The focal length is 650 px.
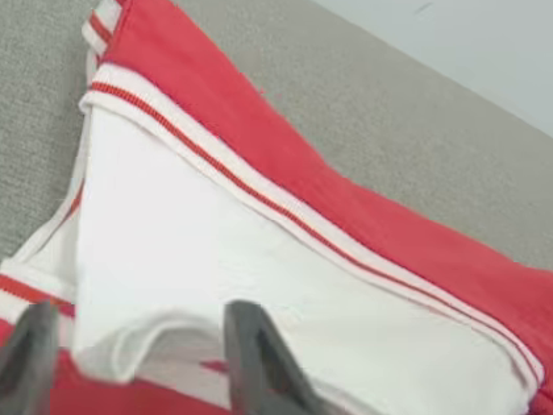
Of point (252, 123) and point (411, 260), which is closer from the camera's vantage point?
point (252, 123)

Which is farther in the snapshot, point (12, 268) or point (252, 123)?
point (252, 123)

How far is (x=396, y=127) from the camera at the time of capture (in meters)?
0.346

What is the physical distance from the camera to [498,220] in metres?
0.340

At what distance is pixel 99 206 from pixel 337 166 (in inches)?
5.48

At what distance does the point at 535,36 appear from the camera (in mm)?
687

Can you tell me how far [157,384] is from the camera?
152 millimetres

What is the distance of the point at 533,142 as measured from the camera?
49.0 centimetres

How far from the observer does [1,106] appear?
0.627 feet

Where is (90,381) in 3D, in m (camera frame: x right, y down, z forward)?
(-0.042, 0.040, 0.141)

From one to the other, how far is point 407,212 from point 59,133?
0.140 meters

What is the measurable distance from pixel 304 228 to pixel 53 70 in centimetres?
10.1

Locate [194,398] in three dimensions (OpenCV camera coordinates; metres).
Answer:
(-0.020, 0.047, 0.155)

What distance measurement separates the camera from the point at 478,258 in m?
0.269

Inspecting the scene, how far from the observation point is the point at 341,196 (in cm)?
23.1

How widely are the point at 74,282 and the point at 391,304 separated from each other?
94 millimetres

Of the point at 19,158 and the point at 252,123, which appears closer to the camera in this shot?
the point at 19,158

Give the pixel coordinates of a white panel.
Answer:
[266,287]
